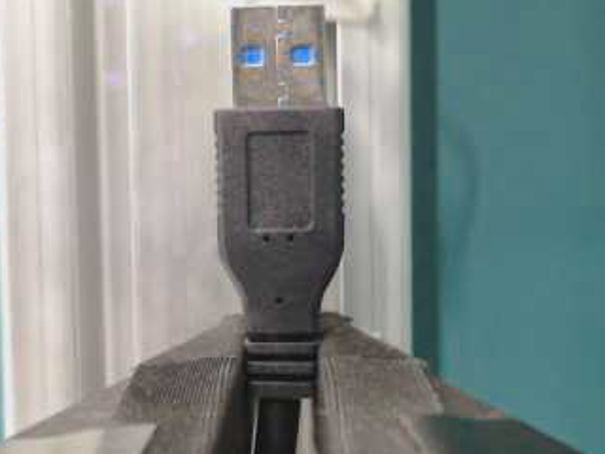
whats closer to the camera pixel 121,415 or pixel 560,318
Pixel 121,415.
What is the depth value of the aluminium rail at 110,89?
19.1 centimetres.
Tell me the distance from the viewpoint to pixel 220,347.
13.6 centimetres.
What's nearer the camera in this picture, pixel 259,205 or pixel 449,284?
Pixel 259,205.
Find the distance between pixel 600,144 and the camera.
21.5 centimetres.
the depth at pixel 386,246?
18.9 centimetres.
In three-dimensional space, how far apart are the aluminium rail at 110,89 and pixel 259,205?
5.8 centimetres.
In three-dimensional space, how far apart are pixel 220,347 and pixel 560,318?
9.5 centimetres.
